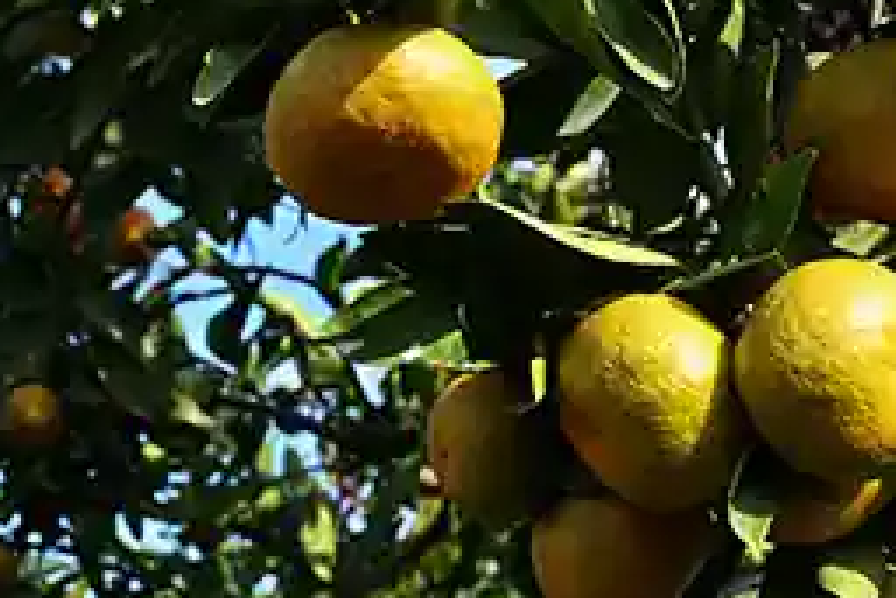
[INFO] the yellow-green orange at pixel (383, 124) distance from viewpoint: 115.5 centimeters
[INFO] the point at (799, 505) camera distance: 115.0 centimeters
[INFO] the point at (656, 180) observed depth: 121.9 centimeters
[INFO] the point at (523, 281) depth: 117.7 centimeters
[INFO] depth to the point at (565, 15): 117.7 centimeters
[INFO] 3D distance between the point at (656, 180) and the yellow-green orange at pixel (383, 124): 12.5 centimeters
